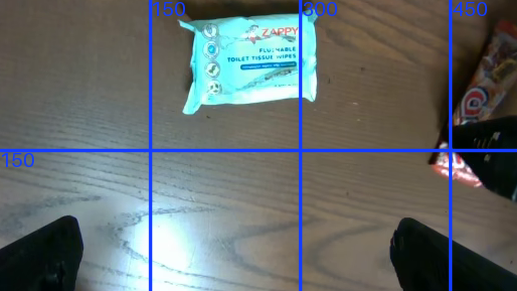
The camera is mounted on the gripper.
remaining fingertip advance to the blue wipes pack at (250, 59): 8 inches
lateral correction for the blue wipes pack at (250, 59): Right
